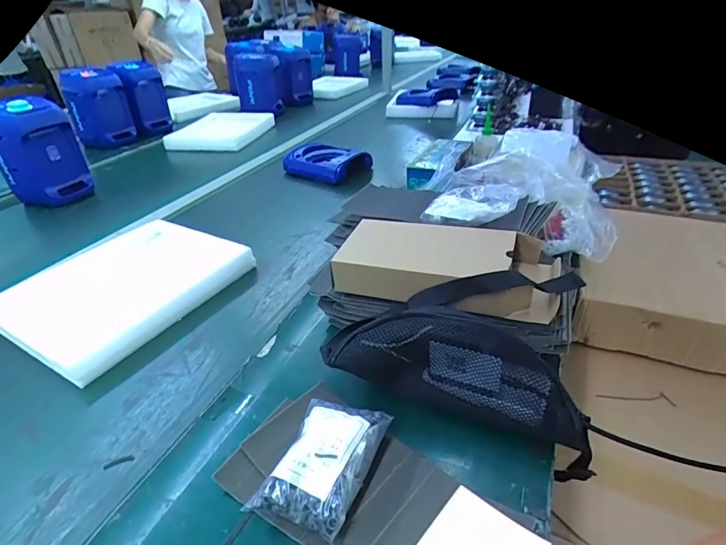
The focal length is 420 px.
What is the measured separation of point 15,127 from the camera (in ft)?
3.06

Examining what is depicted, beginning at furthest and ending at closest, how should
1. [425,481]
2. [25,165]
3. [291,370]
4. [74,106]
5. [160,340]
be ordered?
[74,106]
[25,165]
[160,340]
[291,370]
[425,481]

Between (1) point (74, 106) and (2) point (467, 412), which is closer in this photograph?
(2) point (467, 412)

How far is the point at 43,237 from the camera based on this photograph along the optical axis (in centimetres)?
115.0

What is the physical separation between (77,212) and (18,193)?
0.445ft

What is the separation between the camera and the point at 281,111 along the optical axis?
165.3 centimetres

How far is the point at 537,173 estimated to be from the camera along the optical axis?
0.70 m

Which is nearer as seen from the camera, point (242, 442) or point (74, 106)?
point (242, 442)

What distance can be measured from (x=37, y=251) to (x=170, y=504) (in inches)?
42.29

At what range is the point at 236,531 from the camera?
40.7 centimetres

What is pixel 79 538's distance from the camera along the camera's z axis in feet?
1.34

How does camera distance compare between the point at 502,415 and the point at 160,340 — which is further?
the point at 160,340

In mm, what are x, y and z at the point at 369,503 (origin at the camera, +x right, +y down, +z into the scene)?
(7, 225, 411)

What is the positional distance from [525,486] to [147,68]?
5.063 ft

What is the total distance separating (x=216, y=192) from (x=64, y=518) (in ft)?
2.77

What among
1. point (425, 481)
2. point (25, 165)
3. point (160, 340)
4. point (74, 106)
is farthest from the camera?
point (74, 106)

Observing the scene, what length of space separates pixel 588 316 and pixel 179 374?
68.1 centimetres

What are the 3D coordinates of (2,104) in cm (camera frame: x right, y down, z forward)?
(-81.3, -37.9, 95.0)

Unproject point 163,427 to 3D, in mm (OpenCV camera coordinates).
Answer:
(-248, 193, 523)

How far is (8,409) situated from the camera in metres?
0.55

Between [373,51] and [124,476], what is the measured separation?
2183mm

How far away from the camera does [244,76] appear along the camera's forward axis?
1.50 metres

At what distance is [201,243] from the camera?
2.670 ft
